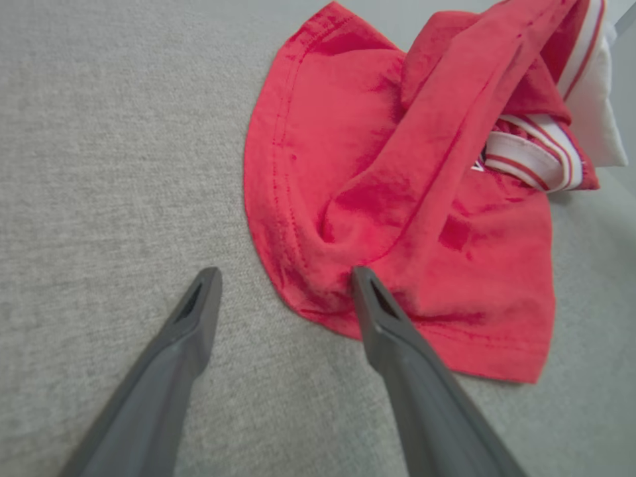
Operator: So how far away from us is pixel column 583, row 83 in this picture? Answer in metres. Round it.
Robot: 0.21 m
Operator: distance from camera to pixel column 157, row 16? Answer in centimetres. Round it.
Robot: 20 cm
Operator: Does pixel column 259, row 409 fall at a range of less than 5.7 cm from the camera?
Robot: No
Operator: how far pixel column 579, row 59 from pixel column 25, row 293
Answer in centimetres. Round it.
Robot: 30 cm
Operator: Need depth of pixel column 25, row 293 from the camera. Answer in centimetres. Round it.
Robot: 7 cm
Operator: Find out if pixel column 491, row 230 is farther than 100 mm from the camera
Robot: Yes
